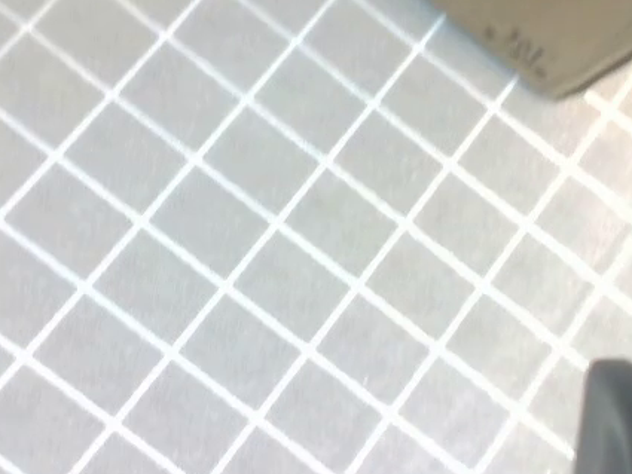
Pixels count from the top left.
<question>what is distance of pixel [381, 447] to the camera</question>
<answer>41 centimetres</answer>
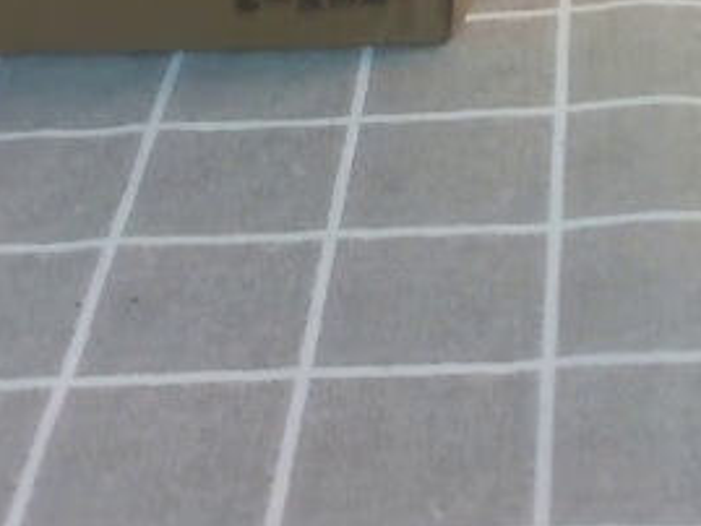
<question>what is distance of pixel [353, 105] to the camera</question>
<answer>37 centimetres</answer>
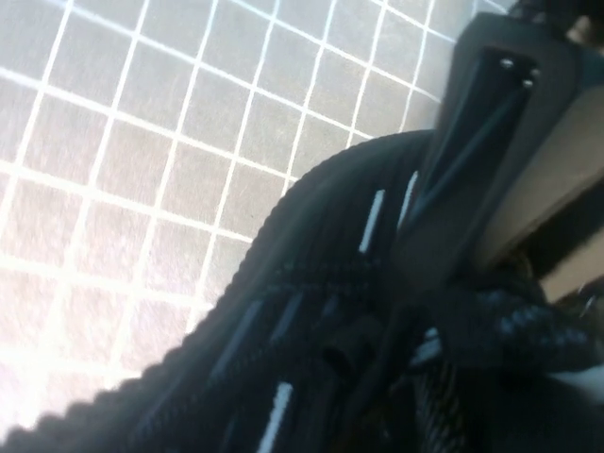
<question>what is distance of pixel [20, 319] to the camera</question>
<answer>31 centimetres</answer>
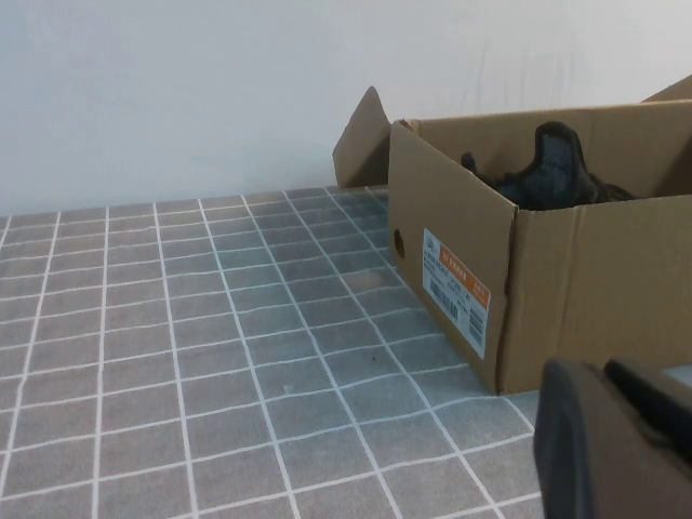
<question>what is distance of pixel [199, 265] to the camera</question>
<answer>59 centimetres</answer>
